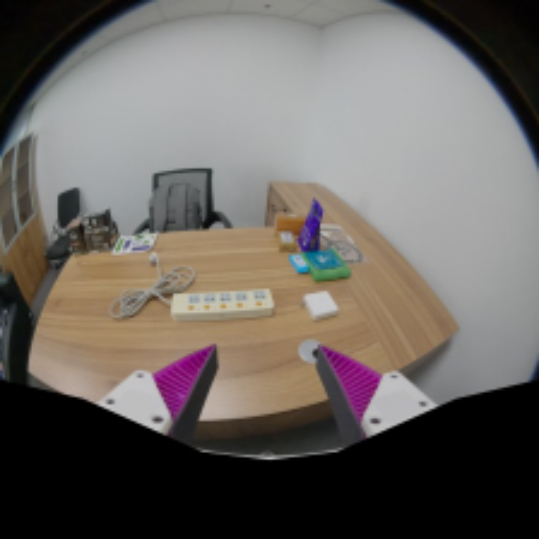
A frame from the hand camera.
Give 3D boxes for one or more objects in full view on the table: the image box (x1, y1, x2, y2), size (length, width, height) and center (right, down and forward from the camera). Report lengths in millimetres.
white power strip: [171, 289, 274, 320], [260, 74, 33], [-124, 98, 531] mm
white square box: [303, 291, 339, 320], [81, 78, 23], [140, 105, 576] mm

